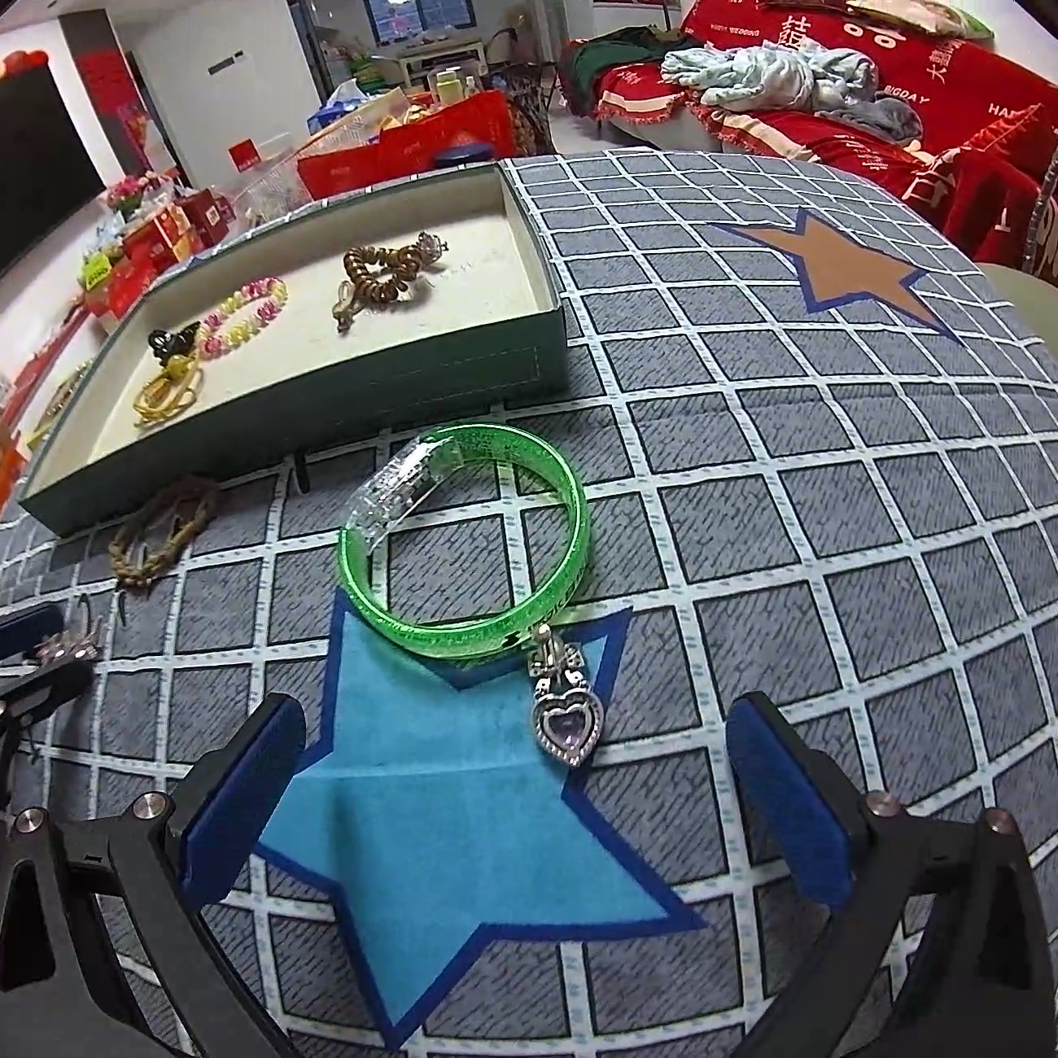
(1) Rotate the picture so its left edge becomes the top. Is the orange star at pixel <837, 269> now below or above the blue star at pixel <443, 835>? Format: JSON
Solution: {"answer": "below"}
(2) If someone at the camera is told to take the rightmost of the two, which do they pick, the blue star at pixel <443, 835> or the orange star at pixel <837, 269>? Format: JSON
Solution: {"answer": "the orange star"}
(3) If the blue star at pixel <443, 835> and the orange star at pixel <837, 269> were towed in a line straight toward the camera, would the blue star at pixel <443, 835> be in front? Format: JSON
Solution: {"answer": "yes"}
